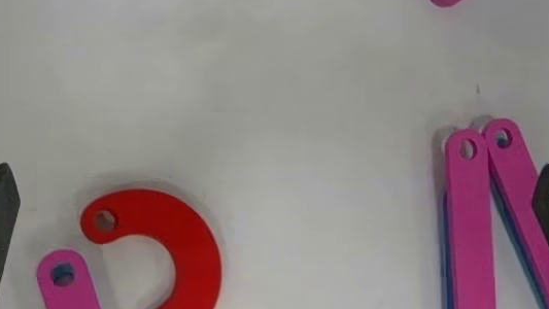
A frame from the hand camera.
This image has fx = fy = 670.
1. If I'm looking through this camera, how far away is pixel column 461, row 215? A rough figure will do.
0.30 m.
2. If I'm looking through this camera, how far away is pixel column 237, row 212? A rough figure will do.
0.28 m.
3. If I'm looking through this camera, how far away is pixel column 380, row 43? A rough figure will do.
0.31 m.
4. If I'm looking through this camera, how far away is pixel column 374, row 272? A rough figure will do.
0.30 m.
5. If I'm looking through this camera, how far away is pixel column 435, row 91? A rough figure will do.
0.32 m.
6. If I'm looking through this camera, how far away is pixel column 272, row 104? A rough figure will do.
0.29 m.
